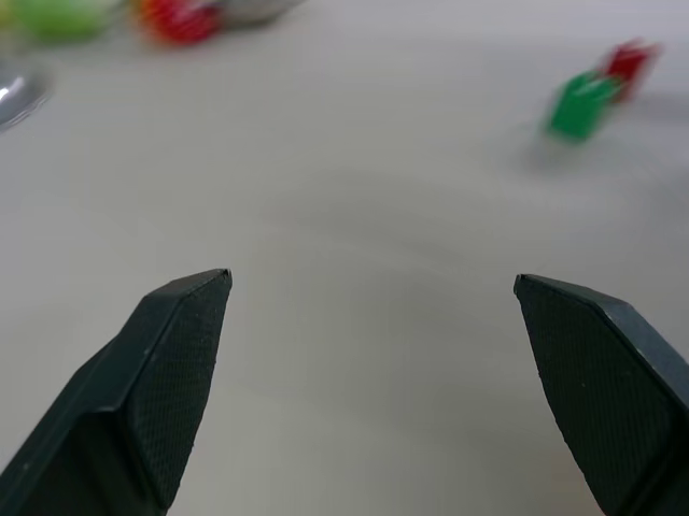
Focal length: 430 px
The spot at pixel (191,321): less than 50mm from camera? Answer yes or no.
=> No.
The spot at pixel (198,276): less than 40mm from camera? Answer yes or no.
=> No.
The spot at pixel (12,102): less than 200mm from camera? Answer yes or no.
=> No.
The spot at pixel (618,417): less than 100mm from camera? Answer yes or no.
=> Yes.
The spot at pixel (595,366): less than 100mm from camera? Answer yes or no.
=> Yes.
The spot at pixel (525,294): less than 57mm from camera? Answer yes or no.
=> No.
